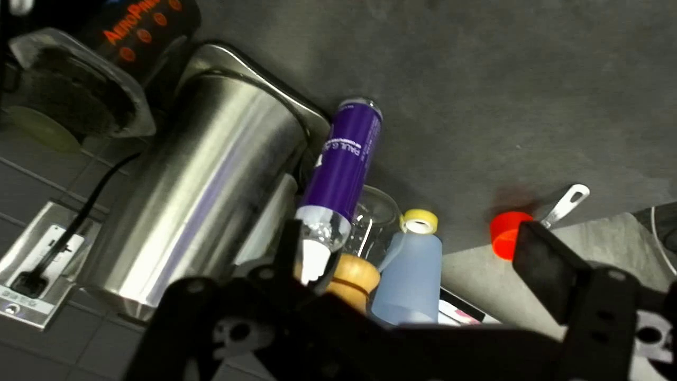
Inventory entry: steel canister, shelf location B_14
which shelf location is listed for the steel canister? The steel canister is listed at shelf location B_14.
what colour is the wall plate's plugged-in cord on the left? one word Black
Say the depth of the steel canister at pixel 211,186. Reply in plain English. The steel canister at pixel 211,186 sits 340 mm from the camera.
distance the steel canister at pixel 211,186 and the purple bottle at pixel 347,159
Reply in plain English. distance from the steel canister at pixel 211,186 to the purple bottle at pixel 347,159 is roughly 121 mm
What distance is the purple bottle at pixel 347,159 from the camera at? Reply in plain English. The purple bottle at pixel 347,159 has a depth from the camera of 333 mm.
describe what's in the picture A robot gripper is over a dark grey counter holding a steel container, a purple cylinder, a bottle, an AeroPress and a red scoop, with a wall outlet at the left.
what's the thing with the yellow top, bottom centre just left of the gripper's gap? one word Bottle
